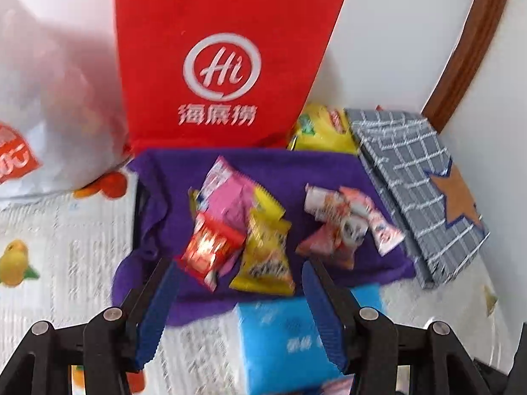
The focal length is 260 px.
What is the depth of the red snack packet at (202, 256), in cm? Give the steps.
True size ≈ 6.5 cm
Opposite edges: (191, 275), (224, 223)
Size in pixels = √((224 - 191)² + (275 - 223)²) = 62 px
Depth = focal length × true size / size in pixels = 260 × 6.5 / 62 = 27.3 cm
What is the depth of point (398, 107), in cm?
53.2
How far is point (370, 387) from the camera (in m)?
0.04
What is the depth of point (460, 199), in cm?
38.9
